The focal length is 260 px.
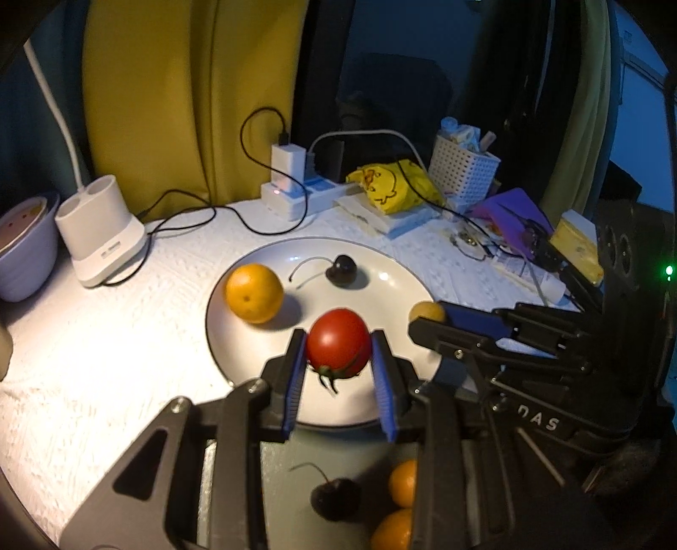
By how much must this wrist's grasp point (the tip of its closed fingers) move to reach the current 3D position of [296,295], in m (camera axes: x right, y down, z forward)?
(-0.035, -0.016, 0.090)

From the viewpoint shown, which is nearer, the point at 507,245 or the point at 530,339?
the point at 530,339

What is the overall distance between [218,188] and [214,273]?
0.149m

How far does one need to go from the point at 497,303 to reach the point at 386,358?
0.238m

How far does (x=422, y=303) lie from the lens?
163 millimetres

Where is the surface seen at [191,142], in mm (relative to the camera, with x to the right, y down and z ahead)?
(-170, -154, 241)

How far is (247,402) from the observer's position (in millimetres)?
68

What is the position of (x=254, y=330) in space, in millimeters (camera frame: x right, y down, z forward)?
(-63, 43, 187)

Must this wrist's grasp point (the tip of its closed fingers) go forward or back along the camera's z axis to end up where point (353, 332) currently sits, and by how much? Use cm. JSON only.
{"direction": "back", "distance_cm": 2.2}

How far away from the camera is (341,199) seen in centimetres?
35.2

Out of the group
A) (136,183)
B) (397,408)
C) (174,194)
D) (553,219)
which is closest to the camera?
(397,408)

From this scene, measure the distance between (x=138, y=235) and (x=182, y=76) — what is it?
0.583 feet

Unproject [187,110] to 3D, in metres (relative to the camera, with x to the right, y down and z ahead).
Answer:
(-0.161, -0.177, 0.205)

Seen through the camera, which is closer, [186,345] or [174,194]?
[186,345]

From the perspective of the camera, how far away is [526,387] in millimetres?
84

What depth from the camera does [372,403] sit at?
6.07 inches

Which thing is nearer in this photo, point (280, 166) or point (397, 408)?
point (397, 408)

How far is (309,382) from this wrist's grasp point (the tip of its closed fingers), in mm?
55

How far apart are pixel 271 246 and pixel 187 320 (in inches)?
3.96

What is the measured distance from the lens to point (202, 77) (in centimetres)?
19.6

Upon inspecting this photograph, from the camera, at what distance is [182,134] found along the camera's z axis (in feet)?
0.740

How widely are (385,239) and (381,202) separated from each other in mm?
50

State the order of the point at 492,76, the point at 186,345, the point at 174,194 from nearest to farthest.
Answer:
the point at 186,345
the point at 174,194
the point at 492,76

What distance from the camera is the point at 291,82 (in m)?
0.241

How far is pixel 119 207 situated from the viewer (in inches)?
8.46

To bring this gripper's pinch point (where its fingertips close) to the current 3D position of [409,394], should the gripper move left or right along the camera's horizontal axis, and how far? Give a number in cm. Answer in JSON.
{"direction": "right", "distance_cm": 2.4}

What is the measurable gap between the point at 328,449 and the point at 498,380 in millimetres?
108
